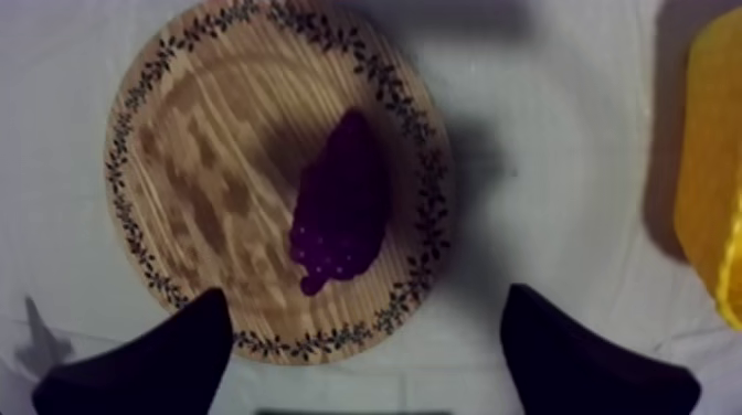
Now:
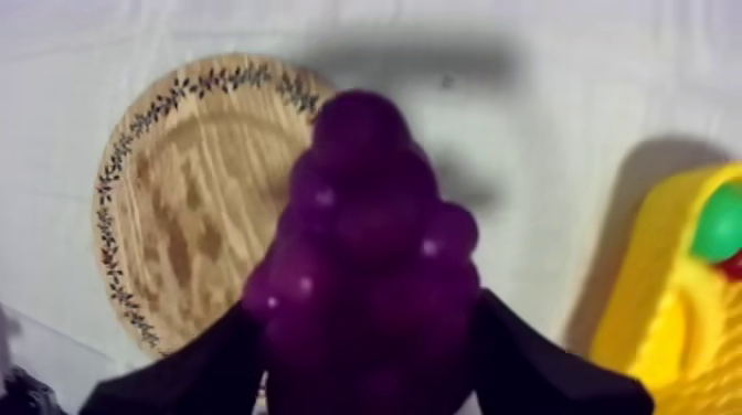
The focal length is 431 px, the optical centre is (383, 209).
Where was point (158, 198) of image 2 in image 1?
[172, 167]
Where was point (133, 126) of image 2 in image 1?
[128, 103]
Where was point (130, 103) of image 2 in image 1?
[121, 79]
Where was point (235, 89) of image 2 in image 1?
[225, 31]
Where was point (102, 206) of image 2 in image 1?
[117, 195]
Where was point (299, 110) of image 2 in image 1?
[297, 32]
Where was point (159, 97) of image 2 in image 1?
[148, 64]
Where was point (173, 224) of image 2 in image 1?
[194, 189]
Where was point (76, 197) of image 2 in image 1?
[90, 195]
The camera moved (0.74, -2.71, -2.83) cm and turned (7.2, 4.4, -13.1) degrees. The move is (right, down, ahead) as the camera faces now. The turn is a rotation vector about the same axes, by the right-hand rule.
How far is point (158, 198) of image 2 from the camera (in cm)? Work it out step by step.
In image 1: (172, 167)
Lens distortion: too large to triangulate
Depth by eye: about 34.8 cm
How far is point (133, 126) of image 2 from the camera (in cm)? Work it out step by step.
In image 1: (128, 103)
Lens distortion: too large to triangulate
Depth by eye: about 33.6 cm
